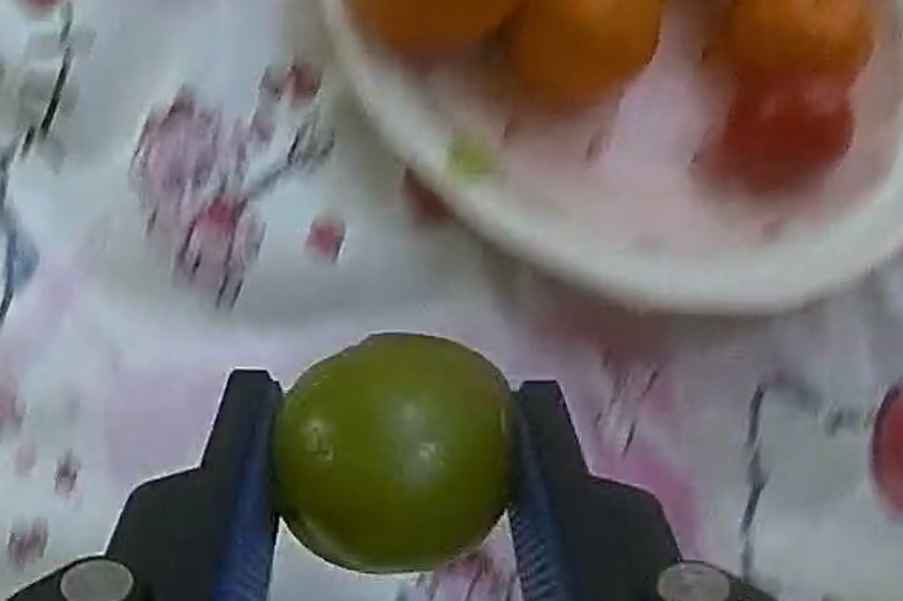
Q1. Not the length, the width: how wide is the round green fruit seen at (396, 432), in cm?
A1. My estimate is 2.8 centimeters.

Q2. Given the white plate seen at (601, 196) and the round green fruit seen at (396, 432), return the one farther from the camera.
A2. The white plate is further.

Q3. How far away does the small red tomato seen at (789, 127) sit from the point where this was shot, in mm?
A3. Approximately 240 millimeters.

